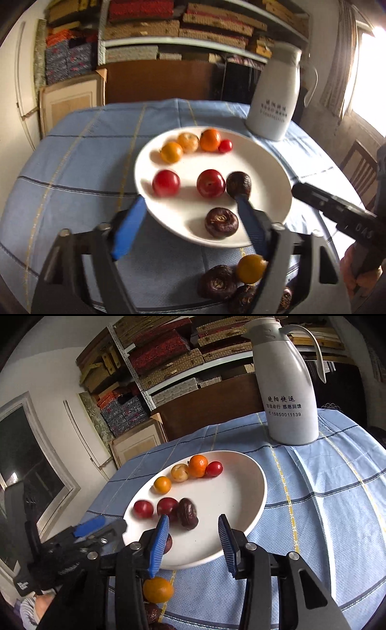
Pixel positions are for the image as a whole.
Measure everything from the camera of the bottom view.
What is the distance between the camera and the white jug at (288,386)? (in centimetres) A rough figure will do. 20cm from the camera.
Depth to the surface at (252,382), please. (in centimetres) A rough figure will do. It's about 82cm away.
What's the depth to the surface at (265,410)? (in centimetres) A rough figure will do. 30cm, roughly.
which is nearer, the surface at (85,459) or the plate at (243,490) I'd say the plate at (243,490).
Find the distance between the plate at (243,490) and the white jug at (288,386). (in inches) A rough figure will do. That's roughly 9in.
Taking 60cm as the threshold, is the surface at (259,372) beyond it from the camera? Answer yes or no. No
